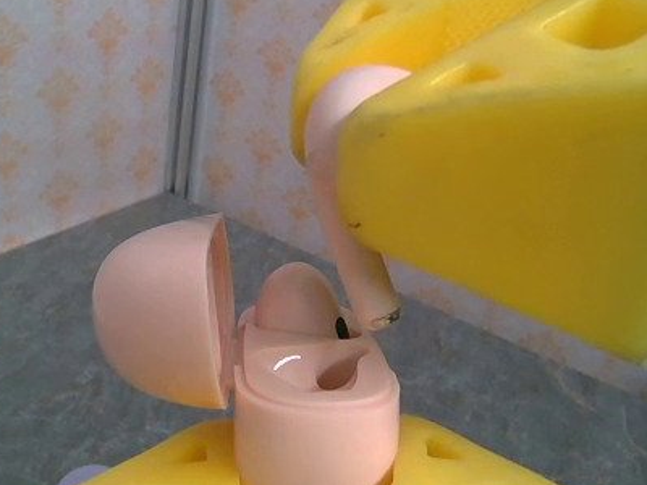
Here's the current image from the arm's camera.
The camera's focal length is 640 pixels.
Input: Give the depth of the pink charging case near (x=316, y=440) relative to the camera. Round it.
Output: 3 in
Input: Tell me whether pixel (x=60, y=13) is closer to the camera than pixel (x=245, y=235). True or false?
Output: true
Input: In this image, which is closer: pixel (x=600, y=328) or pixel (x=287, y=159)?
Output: pixel (x=600, y=328)
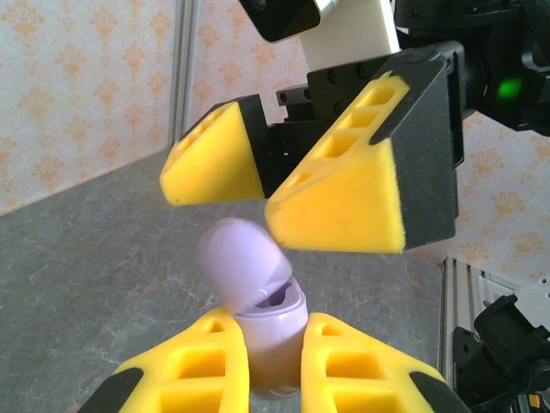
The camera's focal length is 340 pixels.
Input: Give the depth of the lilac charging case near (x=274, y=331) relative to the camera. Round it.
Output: 3 in
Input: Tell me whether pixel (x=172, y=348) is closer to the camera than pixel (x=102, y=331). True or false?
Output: true
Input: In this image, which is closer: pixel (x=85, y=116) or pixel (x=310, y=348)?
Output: pixel (x=310, y=348)
